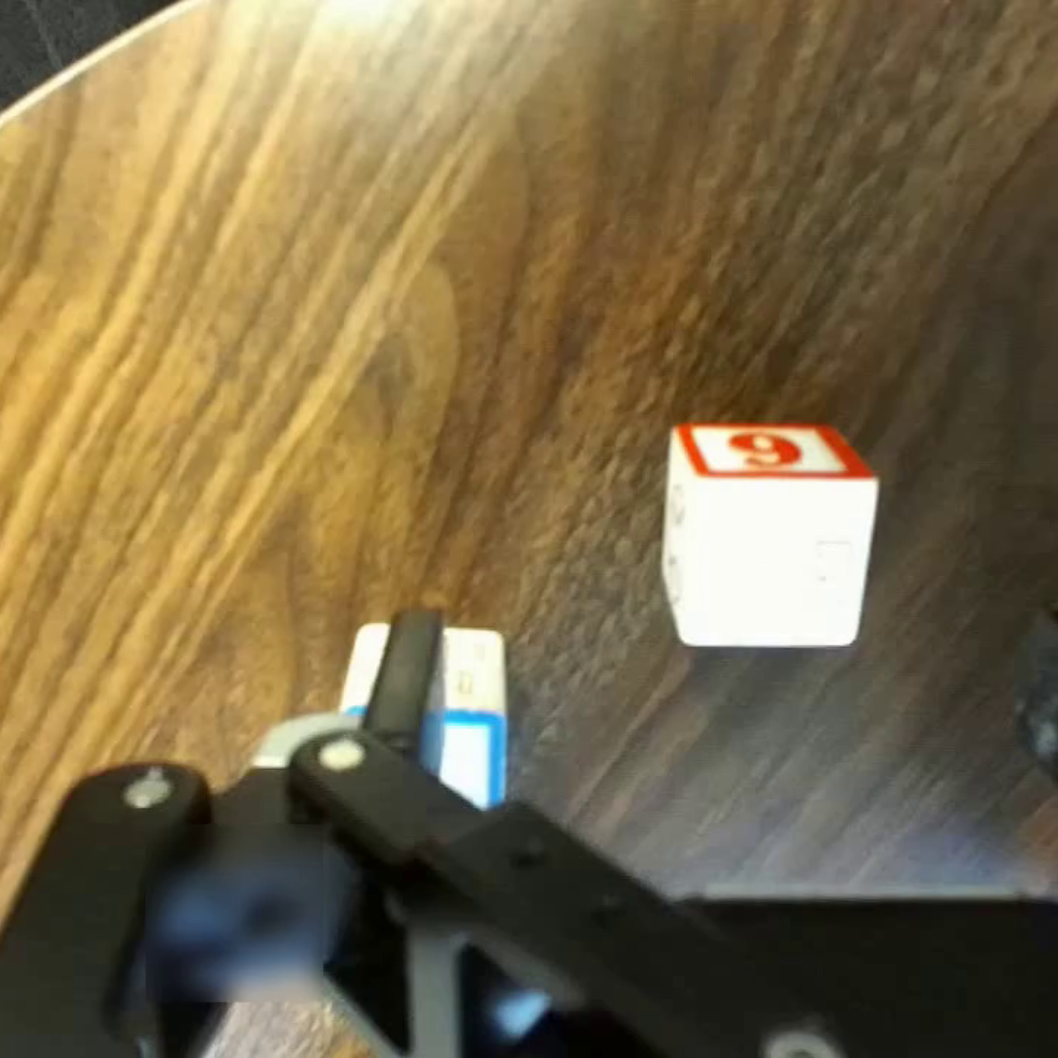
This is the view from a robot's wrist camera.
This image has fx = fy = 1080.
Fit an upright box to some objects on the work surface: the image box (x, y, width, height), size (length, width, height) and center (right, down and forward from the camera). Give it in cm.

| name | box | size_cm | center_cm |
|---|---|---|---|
| white number block | [663, 425, 216, 222] | [3.3, 3.1, 3.1] | [3.9, -0.1, 19.0] |

